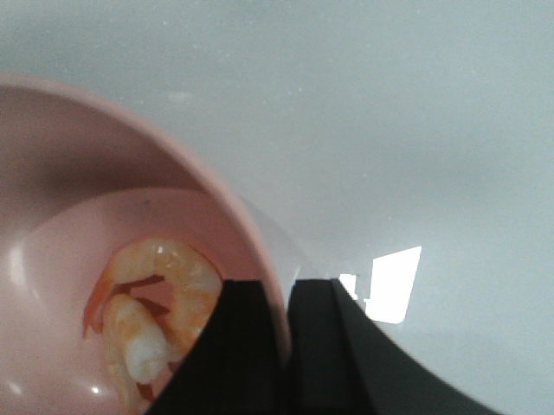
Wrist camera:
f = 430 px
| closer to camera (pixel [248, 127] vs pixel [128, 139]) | Pixel [128, 139] |
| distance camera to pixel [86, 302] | 157 mm |
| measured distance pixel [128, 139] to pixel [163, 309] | 57 mm |
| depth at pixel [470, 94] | 142 mm |
